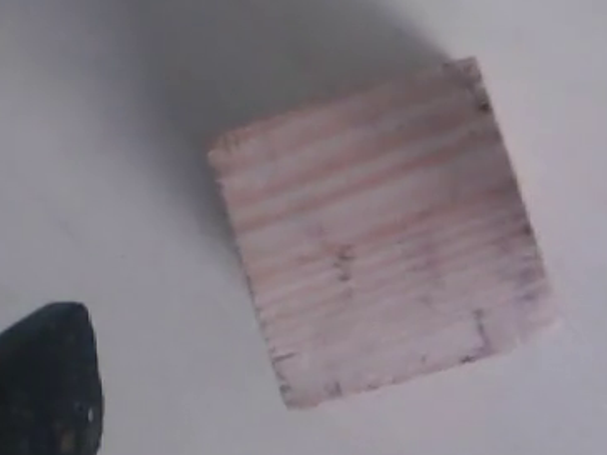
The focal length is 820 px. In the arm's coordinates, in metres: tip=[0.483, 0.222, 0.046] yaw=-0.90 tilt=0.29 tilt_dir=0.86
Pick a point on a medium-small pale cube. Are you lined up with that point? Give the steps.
Medium-small pale cube: pixel (384, 235)
Spot straight below the gripper: (416, 317)
Offset right in the image ≈ -0.006 m
Offset up in the image ≈ 0.014 m
Image right, in the arm's axes = (cos(yaw), sin(yaw)) = (cos(-0.90), sin(-0.90)) = (0.622, -0.783)
Image up, in the arm's axes = (-sin(yaw), cos(yaw)) = (0.783, 0.622)
Move = offset right * image right + offset up * image up = -0.006 * (0.622, -0.783) + 0.014 * (0.783, 0.622) = (0.007, 0.013) m
New position = tip + move = (0.483, 0.222) + (0.007, 0.013) = (0.490, 0.235) m
Length of the move = sqrt(0.007^2 + 0.013^2) = 0.015 m
Lined up (within 0.02 m)? 0.015 < 0.02, so yes
